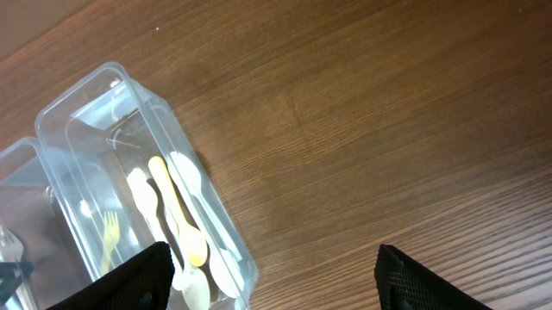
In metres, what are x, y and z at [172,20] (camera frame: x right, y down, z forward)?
(-0.152, -0.200, 0.415)

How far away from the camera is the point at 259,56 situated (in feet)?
1.262

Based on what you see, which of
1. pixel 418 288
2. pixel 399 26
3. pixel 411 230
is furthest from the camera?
pixel 399 26

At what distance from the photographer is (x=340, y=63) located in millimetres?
363

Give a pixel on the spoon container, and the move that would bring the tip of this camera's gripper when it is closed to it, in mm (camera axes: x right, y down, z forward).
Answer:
[86, 112], offset (-239, -88, 261)

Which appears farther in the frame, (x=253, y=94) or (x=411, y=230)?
(x=253, y=94)

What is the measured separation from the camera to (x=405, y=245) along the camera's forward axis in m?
0.328

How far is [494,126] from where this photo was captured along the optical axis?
0.322 meters

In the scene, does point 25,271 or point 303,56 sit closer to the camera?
point 303,56

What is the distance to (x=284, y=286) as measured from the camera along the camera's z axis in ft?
1.146

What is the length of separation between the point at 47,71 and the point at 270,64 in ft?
1.207

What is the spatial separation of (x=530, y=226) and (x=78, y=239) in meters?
0.504

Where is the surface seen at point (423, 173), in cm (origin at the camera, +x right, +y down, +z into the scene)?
(17.9, 2.3, 33.2)

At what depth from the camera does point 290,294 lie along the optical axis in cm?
34.7

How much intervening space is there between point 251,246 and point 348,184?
148mm

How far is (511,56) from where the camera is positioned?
0.326m

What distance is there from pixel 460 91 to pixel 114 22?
501 millimetres

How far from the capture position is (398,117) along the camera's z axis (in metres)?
0.343
